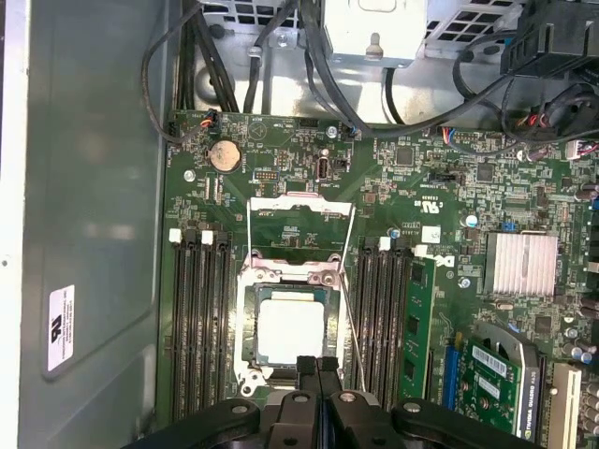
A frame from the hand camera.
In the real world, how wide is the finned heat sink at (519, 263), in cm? 4.9 centimeters
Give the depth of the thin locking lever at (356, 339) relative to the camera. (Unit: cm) 25.7 centimeters
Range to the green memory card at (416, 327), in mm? 238 millimeters
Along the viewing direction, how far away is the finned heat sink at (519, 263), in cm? 25.4 centimeters
